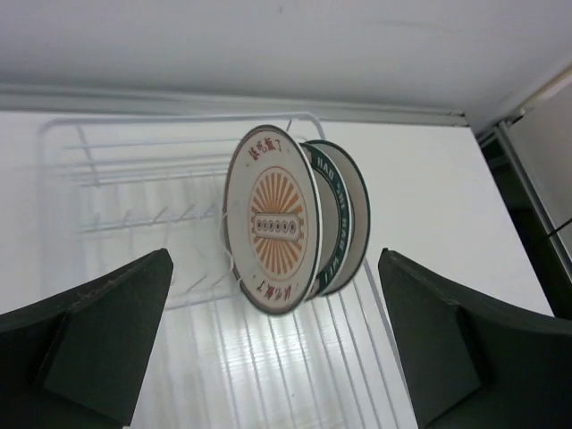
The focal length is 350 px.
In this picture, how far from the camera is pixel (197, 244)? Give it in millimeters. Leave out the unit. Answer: 451
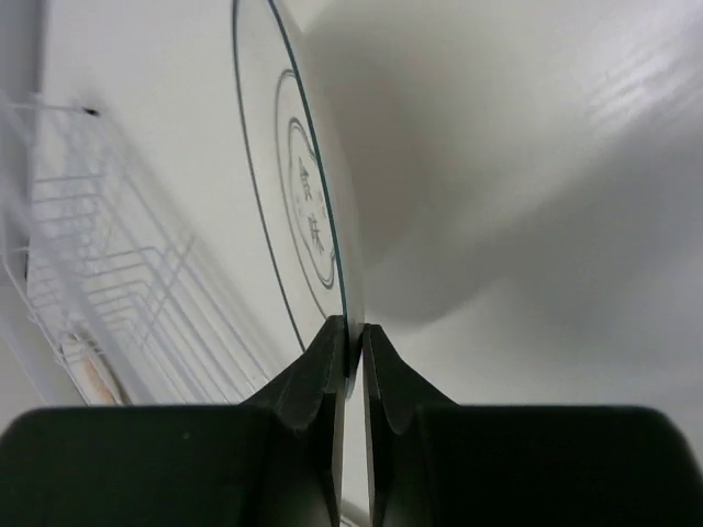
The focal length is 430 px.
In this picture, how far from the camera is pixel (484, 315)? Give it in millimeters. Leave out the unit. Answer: 229
